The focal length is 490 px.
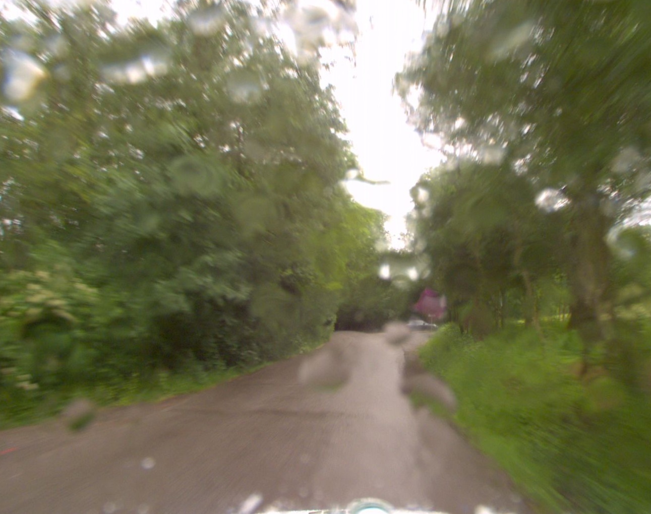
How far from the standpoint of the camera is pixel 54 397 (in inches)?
410

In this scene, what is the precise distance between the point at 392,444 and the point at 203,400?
586cm

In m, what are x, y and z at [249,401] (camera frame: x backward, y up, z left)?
(-10.39, -3.14, 1.64)

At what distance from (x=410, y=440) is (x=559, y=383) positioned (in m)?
3.30

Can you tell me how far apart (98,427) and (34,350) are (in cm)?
284

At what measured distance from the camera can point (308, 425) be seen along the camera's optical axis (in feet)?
25.3

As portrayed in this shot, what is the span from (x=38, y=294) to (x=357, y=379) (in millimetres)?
8357

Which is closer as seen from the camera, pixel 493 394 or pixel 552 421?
pixel 552 421

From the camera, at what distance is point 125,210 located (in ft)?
37.1

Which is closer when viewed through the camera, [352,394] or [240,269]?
[352,394]

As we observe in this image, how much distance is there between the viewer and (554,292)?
41.7ft

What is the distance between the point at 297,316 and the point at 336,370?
6560 mm

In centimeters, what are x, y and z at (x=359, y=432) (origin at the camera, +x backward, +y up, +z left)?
(-716, -264, -52)

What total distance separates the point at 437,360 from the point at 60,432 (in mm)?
12819

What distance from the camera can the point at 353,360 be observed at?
2074 centimetres

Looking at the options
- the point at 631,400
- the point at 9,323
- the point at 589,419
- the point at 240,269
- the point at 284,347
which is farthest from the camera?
the point at 284,347

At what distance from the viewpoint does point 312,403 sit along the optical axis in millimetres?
9737

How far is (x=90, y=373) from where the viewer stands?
10662 mm

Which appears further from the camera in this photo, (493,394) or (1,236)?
(1,236)

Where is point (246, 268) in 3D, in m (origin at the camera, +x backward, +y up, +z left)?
(-15.44, -0.42, 2.45)

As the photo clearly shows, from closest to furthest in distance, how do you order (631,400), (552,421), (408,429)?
1. (631,400)
2. (552,421)
3. (408,429)

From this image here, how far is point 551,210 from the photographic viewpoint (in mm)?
9164

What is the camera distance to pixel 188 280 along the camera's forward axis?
479 inches
